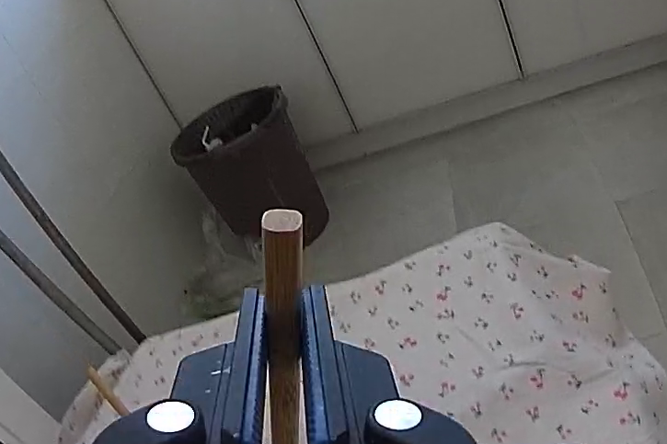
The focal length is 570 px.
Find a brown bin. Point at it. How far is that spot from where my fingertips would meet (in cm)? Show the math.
Where the fingertips would meet: at (289, 324), depth ≈ 12.9 cm
Brown bin: at (240, 152), depth ≈ 105.9 cm
Ahead = object depth − fingertip depth = 105.9 − 12.9 = 93.0 cm
Right of the fingertips ≈ -8.4 cm
Down from the fingertips ≈ -6.6 cm
Distance = √(ahead² + right² + down²) = √(93.0² + (-8.4)² + (-6.6)²) = 93.6 cm
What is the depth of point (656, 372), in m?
0.41
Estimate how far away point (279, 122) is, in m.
1.10
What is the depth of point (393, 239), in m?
1.10
